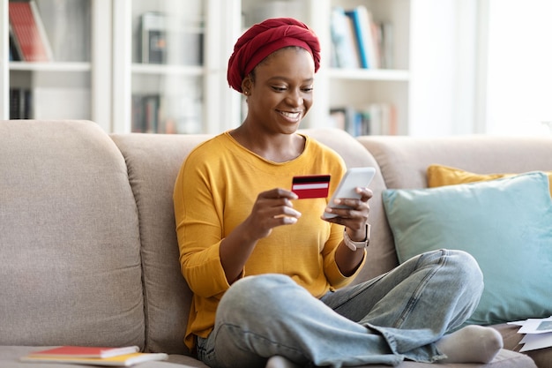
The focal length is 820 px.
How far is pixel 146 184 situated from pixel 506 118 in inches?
88.4

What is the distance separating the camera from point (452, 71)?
13.2 ft

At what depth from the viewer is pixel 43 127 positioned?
6.83ft

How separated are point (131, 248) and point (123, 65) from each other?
1458mm

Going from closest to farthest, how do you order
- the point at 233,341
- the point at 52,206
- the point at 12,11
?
1. the point at 233,341
2. the point at 52,206
3. the point at 12,11

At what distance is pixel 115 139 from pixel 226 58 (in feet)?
4.47

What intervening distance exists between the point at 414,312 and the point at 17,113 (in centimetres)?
200

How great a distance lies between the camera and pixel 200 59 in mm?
3482

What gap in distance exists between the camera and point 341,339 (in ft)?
5.29

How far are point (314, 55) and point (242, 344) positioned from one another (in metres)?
0.80

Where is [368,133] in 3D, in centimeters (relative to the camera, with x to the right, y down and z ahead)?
(44, -24, 392)

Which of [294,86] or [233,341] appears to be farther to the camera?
[294,86]

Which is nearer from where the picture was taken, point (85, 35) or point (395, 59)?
point (85, 35)

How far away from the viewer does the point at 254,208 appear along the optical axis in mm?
1741

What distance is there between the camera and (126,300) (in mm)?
1952

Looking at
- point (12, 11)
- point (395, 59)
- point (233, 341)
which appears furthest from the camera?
point (395, 59)

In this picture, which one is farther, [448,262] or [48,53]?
[48,53]

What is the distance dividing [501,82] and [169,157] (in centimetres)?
221

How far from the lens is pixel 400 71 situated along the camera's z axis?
3.83m

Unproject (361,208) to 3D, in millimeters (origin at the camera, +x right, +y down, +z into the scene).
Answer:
(196, 56, 1871)

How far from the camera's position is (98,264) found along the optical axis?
194 centimetres

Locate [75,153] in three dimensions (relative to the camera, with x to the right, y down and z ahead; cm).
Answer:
(-50, -7, 204)

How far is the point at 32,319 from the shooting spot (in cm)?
186
